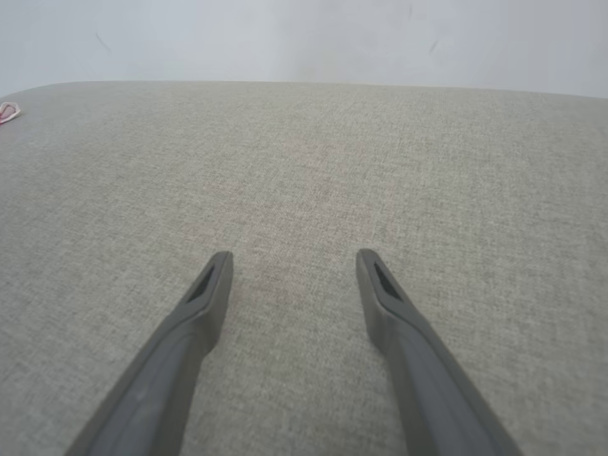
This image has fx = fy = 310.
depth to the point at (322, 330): 8.9 centimeters
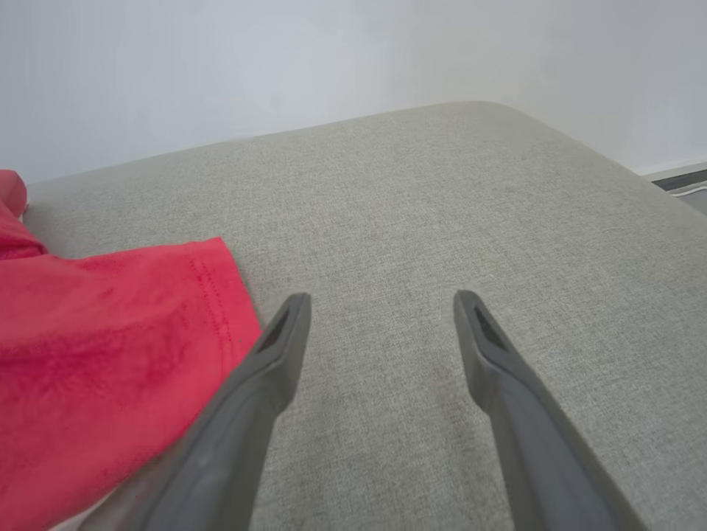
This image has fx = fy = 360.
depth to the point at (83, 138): 49.3 centimeters
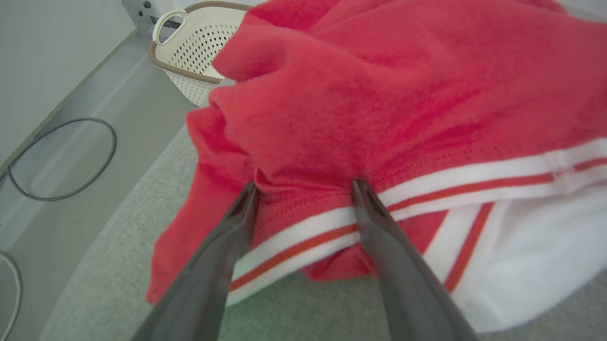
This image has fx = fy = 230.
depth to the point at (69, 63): 52.9 centimeters
